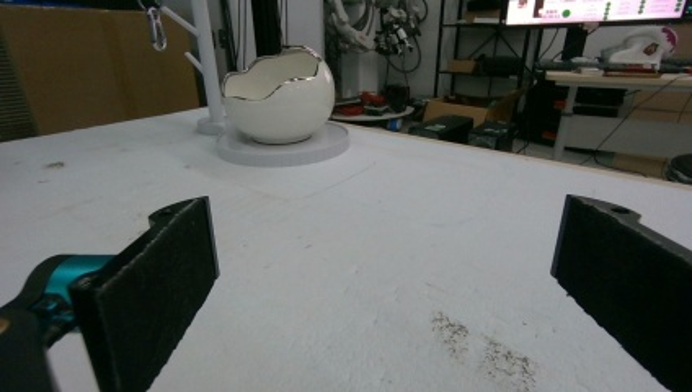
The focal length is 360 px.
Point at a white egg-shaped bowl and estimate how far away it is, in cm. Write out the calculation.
Location: (279, 93)
Edges: (228, 117), (331, 81)
Apparent size = sqrt((331 - 228)^2 + (117 - 81)^2) = 109 px
Actual size ≈ 12.3 cm
Depth = focal length * actual size / apparent size = 360 * 12.3 / 109 = 40.6 cm
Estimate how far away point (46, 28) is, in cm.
147.4
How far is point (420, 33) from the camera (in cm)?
309.2
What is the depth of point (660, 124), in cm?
141.8
